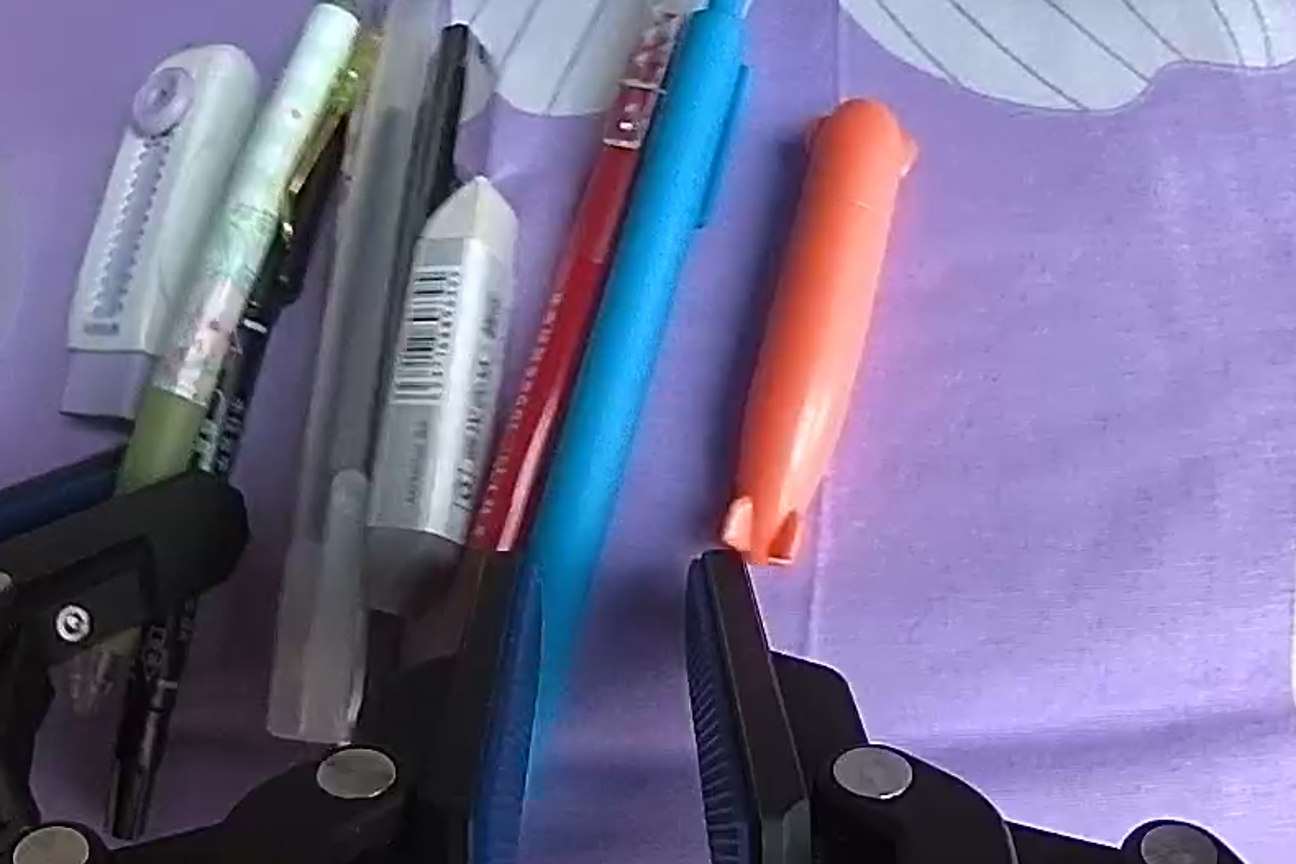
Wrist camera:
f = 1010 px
With the camera turning rightward, would whatever is at the centre of the current view leave the shot later or earlier than the grey eraser?
A. later
B. earlier
Answer:
A
A hand reaching in from which edge of the photo is less likely to knock the grey eraser, right or left?
A. right
B. left
Answer:
A
